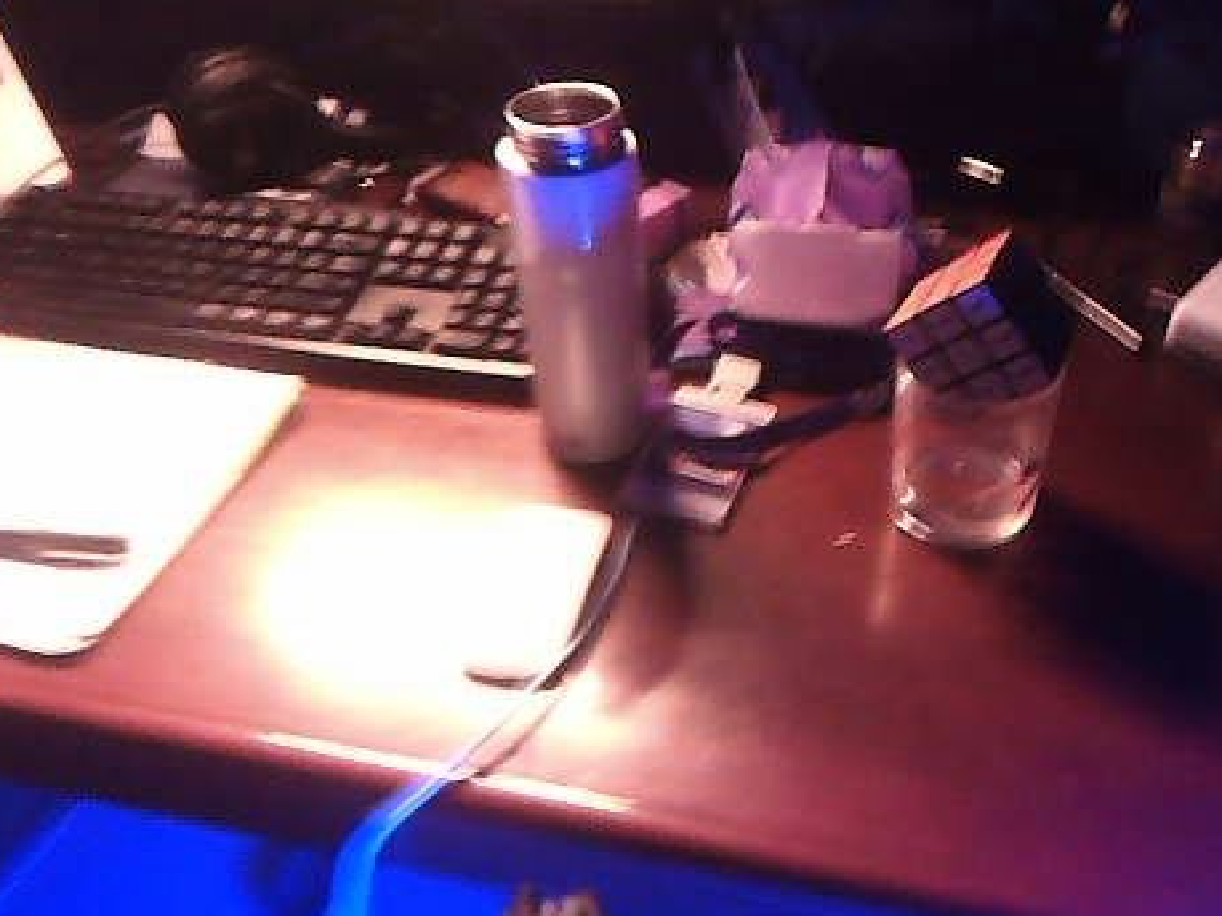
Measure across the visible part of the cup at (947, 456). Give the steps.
Actual span ≈ 7.2 cm
Endpoints: (893, 454), (1044, 462)
Span in the image = √((1044 - 893)² + (462 - 454)²) = 151 px
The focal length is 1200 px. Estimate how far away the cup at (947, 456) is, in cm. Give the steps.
Distance from the camera = focal length × actual span / span in the image = 1200 × 7.2 / 151 = 57.2 cm
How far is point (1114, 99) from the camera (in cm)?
90.1
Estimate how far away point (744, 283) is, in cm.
72.1
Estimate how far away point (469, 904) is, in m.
1.331
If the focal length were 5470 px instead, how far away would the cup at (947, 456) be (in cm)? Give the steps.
Distance from the camera = focal length × actual span / span in the image = 5470 × 7.2 / 151 = 260.8 cm
